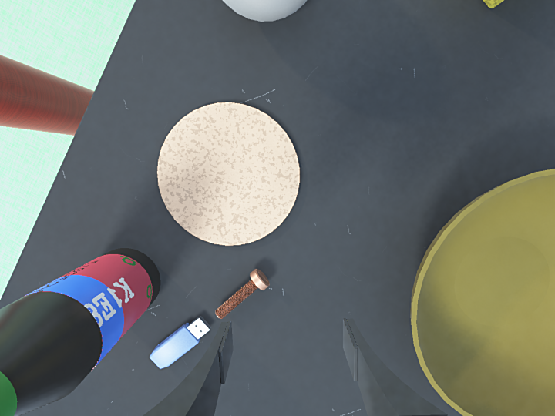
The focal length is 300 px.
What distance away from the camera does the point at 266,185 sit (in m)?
0.209

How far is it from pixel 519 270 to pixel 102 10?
38.38 inches

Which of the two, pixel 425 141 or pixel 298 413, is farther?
pixel 298 413

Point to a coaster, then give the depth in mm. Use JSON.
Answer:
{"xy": [228, 173], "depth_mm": 208}

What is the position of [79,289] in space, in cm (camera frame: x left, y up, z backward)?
(10.0, -4.1, -15.4)

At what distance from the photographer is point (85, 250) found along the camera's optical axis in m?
0.221

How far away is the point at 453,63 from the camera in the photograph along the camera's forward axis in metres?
0.200

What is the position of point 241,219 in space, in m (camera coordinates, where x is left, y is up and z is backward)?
(0.025, -0.008, -0.212)

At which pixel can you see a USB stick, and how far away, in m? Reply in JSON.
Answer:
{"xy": [179, 342], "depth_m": 0.222}

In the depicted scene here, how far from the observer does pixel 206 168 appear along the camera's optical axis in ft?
0.680

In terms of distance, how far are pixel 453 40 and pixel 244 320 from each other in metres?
0.240

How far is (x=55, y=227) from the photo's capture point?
21.8 cm

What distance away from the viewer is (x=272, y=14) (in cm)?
16.5

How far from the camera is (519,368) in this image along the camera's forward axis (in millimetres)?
216

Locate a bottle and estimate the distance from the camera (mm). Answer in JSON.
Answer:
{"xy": [70, 327], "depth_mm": 134}

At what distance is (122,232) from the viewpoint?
218mm

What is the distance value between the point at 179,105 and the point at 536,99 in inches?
9.43

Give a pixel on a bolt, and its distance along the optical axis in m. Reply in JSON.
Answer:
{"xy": [243, 292], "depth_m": 0.214}

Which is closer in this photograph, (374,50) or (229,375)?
(374,50)

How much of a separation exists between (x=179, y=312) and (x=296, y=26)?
8.50 inches

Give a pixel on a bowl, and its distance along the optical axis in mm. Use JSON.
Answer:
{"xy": [492, 303], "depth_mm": 221}
